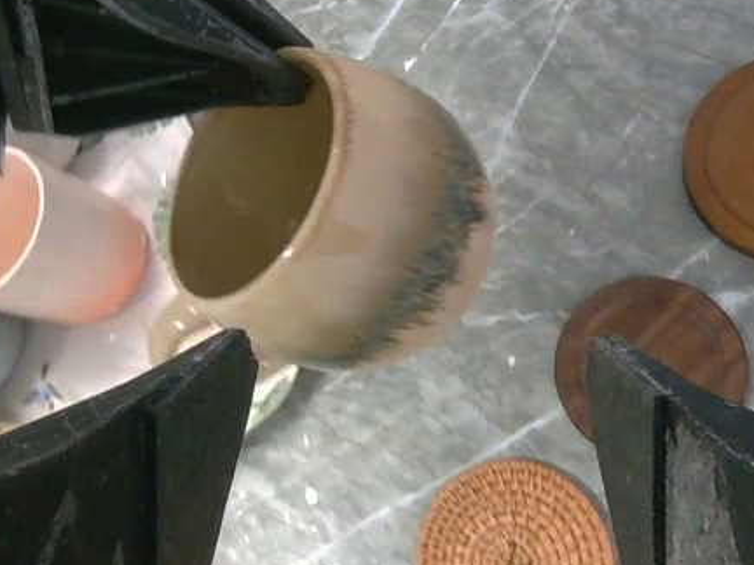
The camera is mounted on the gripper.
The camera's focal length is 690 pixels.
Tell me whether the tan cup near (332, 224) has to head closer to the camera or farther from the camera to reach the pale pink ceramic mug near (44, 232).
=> Farther
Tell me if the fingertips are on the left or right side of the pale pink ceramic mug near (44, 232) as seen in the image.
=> Right
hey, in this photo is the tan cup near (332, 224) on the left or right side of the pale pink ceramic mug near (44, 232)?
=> Right
